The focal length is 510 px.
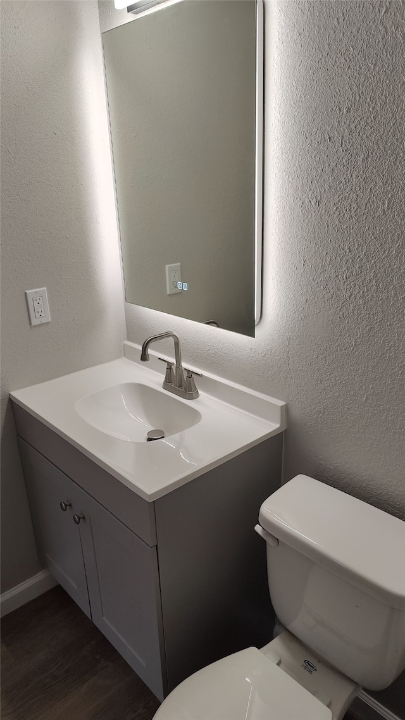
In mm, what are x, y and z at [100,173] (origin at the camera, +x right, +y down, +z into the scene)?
(-352, -646, 1768)

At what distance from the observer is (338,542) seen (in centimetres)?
111

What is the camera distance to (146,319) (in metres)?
1.87

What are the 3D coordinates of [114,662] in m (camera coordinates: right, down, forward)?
(-0.29, 1.00, 1.69)

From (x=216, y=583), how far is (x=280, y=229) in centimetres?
98

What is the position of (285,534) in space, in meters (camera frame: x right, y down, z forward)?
(0.19, 0.40, 1.17)

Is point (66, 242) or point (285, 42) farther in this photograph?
point (66, 242)

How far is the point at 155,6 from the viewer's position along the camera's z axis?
1.45 m

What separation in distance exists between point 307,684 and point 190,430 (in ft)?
2.23

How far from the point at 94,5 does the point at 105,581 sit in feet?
5.90

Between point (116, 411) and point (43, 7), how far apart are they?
49.1 inches

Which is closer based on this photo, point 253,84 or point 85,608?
point 253,84

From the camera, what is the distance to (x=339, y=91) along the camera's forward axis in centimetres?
110

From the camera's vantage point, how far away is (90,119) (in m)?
1.69

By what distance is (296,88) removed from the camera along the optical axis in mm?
1170

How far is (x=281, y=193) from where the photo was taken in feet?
4.19

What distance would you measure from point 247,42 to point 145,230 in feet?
2.23

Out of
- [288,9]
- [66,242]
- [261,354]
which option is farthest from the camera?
[66,242]

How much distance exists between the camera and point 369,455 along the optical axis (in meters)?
1.28

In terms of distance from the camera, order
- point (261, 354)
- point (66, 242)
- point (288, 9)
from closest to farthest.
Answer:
point (288, 9)
point (261, 354)
point (66, 242)

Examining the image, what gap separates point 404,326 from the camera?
1.12m

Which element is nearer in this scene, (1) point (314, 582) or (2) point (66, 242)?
(1) point (314, 582)

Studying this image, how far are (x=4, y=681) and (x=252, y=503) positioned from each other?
102 cm
